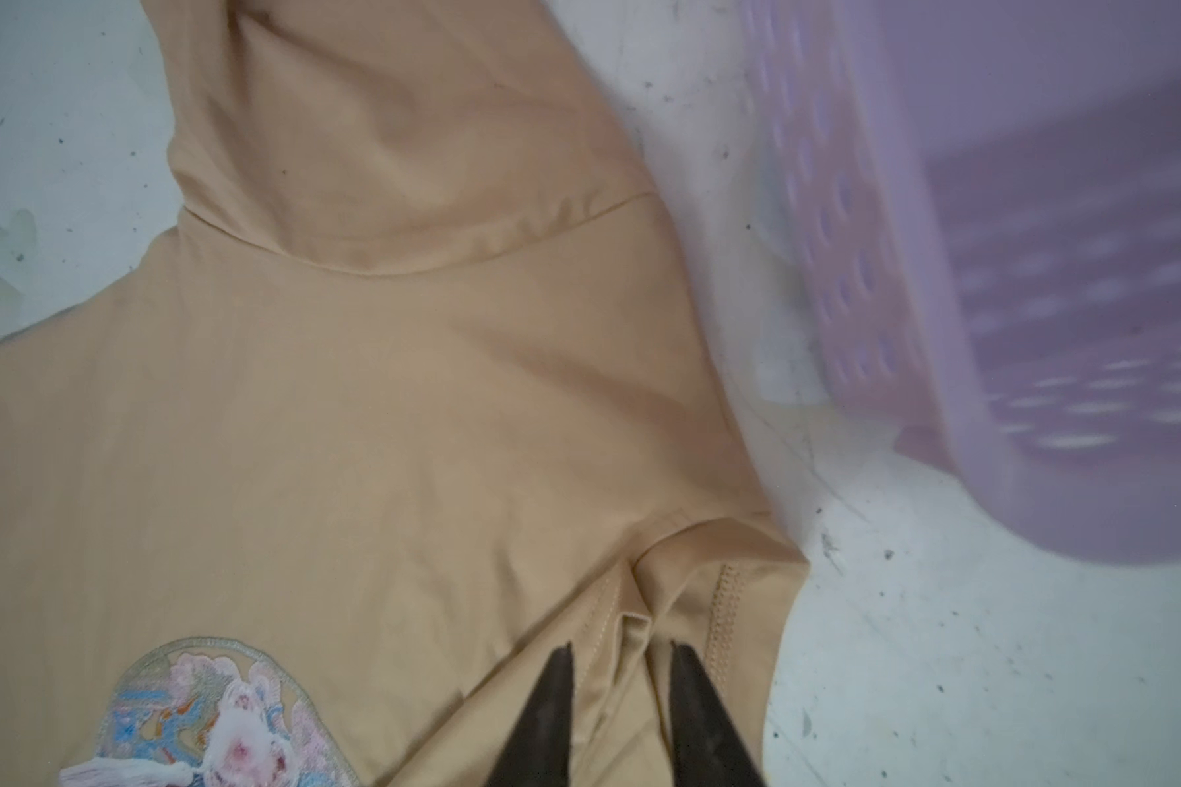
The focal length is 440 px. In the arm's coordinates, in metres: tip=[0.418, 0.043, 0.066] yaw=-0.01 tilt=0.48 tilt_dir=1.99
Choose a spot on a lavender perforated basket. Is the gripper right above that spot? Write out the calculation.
Lavender perforated basket: pixel (1022, 155)
Where the gripper would land: (648, 585)
Gap right in the picture ~ 0.104 m
Gap up in the picture ~ 0.117 m
Picture right, in the arm's axes = (cos(yaw), sin(yaw)) = (cos(-0.01), sin(-0.01)) = (1.000, -0.010)
Picture up, in the arm's axes = (-sin(yaw), cos(yaw)) = (0.010, 1.000)
Move = gap right * picture right + gap up * picture up = 0.104 * (1.000, -0.010) + 0.117 * (0.010, 1.000) = (0.105, 0.116) m
Goal = tip + move = (0.418, 0.043) + (0.105, 0.116) = (0.523, 0.159) m
Distance to move = sqrt(0.105**2 + 0.116**2) = 0.156 m
Lined up (within 0.02 m)? 0.156 >= 0.02, so no
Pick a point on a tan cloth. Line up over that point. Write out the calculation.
Tan cloth: pixel (371, 446)
Where the gripper would land: (648, 585)
Gap right in the picture ~ -0.104 m
Gap up in the picture ~ 0.039 m
Picture right, in the arm's axes = (cos(yaw), sin(yaw)) = (cos(-0.01), sin(-0.01)) = (1.000, -0.010)
Picture up, in the arm's axes = (-sin(yaw), cos(yaw)) = (0.010, 1.000)
Move = gap right * picture right + gap up * picture up = -0.104 * (1.000, -0.010) + 0.039 * (0.010, 1.000) = (-0.104, 0.040) m
Goal = tip + move = (0.418, 0.043) + (-0.104, 0.040) = (0.314, 0.083) m
Distance to move = sqrt((-0.104)**2 + 0.040**2) = 0.111 m
Already lined up (within 0.02 m)? 0.111 >= 0.02, so no
